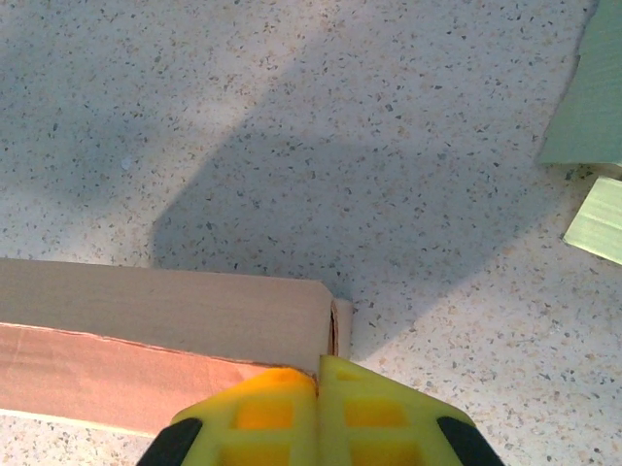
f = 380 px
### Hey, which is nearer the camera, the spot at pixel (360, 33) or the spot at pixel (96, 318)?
the spot at pixel (96, 318)

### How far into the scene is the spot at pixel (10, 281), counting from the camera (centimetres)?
12.3 cm

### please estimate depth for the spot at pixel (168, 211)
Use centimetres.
23.2 cm

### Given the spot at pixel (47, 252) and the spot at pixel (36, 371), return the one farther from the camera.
the spot at pixel (47, 252)

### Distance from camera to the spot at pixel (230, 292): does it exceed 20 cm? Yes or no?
no

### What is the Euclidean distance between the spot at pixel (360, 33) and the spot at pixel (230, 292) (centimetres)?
18.1 cm

